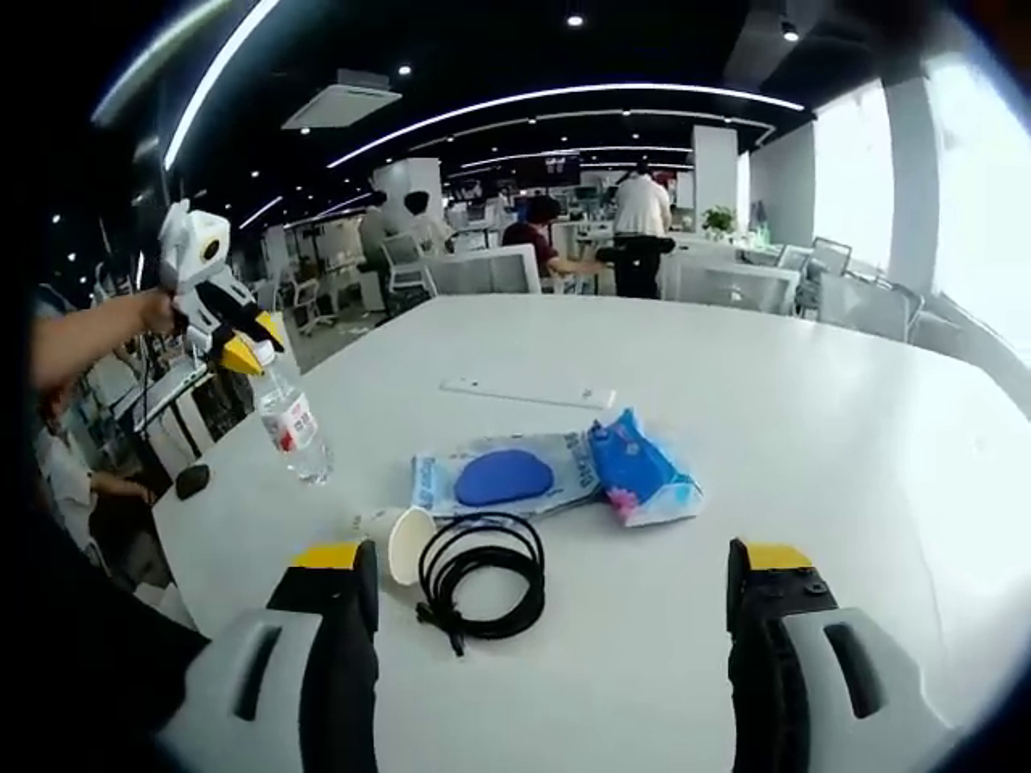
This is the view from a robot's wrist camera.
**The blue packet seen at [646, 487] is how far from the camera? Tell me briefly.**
Looks like 31.7 centimeters.

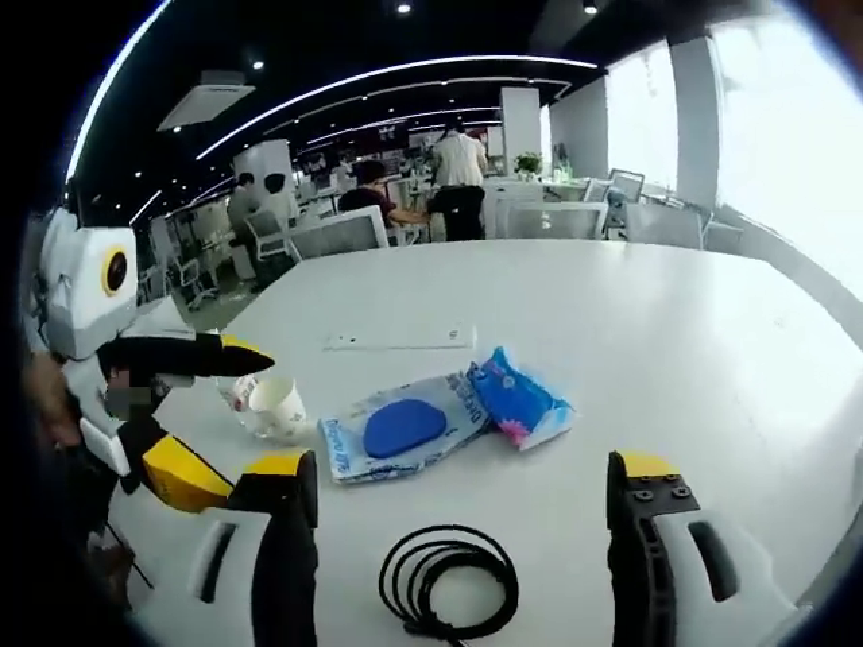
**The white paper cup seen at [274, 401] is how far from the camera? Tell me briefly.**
Looks like 33.2 centimeters.

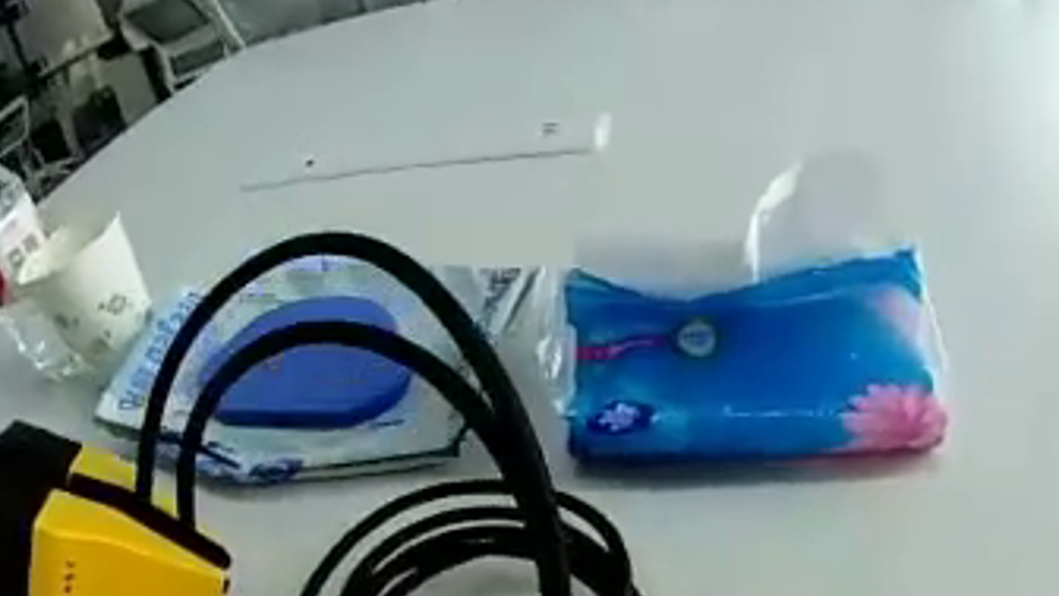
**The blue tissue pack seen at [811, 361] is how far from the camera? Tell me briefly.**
Looks like 21.9 centimeters.

